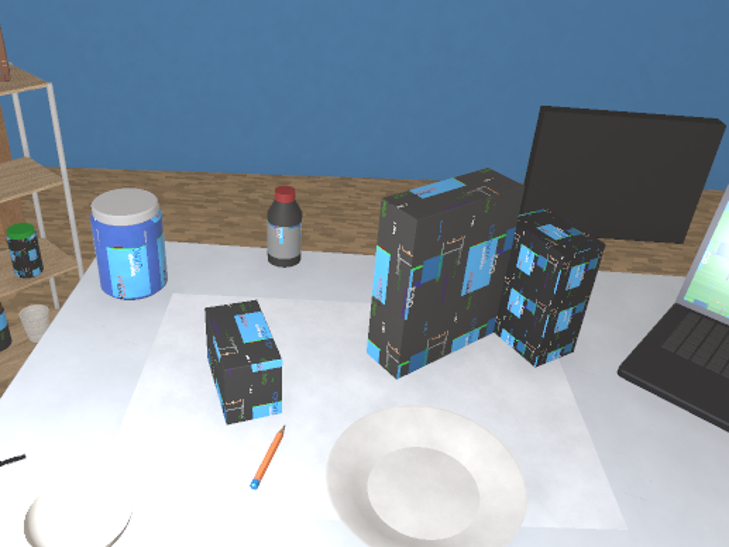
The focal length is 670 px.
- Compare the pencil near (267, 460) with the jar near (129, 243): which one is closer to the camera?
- The pencil.
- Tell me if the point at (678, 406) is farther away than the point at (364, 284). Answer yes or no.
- No.
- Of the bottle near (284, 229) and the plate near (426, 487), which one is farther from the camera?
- The bottle.
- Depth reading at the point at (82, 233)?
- 252.0 centimetres.
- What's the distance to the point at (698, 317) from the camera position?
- 95.2 centimetres.
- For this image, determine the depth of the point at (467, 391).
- 80.8 centimetres.
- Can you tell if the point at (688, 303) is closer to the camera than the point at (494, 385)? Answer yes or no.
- No.
